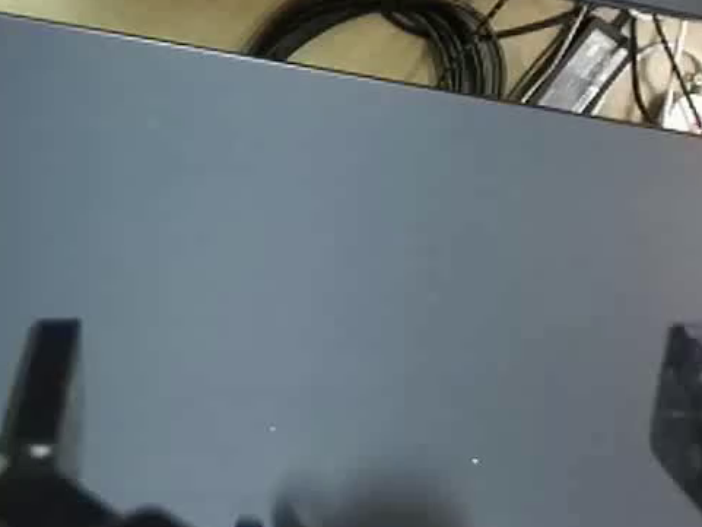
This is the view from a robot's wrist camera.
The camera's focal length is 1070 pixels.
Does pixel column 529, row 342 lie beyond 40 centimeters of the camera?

yep

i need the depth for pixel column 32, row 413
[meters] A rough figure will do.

0.12

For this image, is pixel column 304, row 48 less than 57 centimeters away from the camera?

nope

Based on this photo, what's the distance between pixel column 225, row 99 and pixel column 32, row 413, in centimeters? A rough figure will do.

48

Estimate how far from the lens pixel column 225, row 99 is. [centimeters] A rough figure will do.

59

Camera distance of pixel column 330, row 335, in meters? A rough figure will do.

0.63

